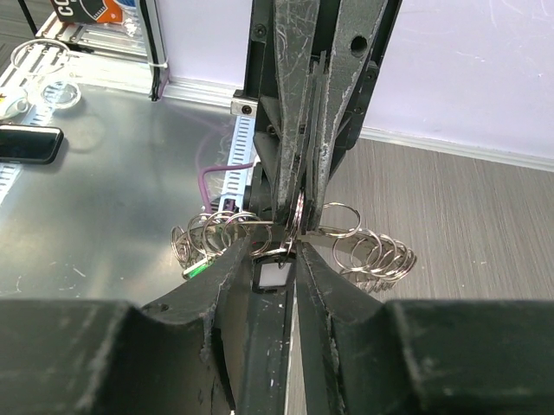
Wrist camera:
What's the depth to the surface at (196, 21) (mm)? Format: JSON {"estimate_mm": 590}
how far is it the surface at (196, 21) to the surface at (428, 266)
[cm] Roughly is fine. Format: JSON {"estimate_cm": 59}
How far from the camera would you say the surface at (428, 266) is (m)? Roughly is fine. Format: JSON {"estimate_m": 0.58}
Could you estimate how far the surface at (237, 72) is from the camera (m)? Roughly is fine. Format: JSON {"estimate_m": 0.68}
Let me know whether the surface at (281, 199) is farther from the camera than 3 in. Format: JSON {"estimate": true}
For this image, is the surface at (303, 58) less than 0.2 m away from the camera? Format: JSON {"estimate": true}
